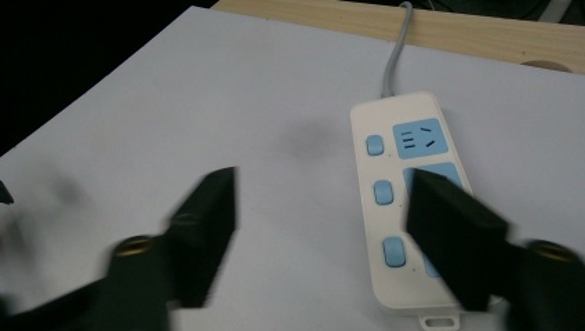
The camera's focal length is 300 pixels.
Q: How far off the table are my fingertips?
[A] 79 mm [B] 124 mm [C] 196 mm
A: B
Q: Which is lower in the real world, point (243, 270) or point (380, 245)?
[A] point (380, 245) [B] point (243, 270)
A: B
